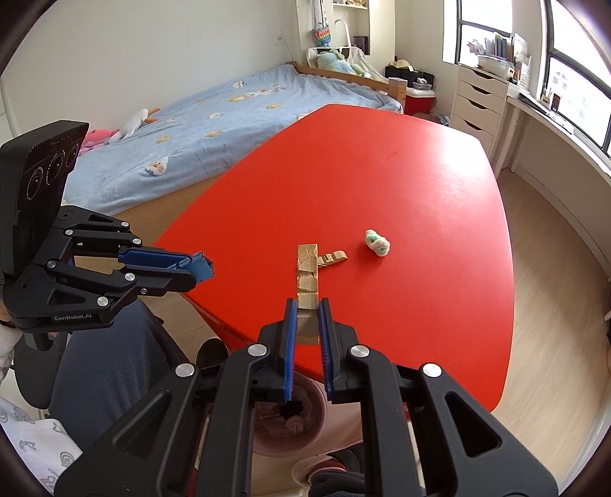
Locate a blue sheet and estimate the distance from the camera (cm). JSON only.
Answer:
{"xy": [214, 111], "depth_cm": 99.4}

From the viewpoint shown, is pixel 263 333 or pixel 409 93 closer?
pixel 263 333

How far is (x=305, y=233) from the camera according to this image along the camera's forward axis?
0.31m

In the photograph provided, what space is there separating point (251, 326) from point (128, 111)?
180.5 centimetres

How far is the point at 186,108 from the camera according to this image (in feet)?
3.85

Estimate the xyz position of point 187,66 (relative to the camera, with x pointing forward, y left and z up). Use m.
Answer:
(1.116, 0.819, 1.261)

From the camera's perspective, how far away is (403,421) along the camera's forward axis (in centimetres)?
4.7

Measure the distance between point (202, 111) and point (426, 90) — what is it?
1.79 metres

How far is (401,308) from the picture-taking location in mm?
230

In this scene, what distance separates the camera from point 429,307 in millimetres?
226

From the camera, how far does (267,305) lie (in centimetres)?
24.7

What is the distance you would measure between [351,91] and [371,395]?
1.18m

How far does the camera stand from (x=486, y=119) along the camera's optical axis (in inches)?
35.18

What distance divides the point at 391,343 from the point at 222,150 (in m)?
0.69

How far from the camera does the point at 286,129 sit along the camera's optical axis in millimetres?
549

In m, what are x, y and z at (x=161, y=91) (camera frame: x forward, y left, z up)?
(1.146, 1.004, 1.092)

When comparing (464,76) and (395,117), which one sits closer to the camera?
(395,117)

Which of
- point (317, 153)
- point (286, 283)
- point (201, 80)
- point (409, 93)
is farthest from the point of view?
point (409, 93)
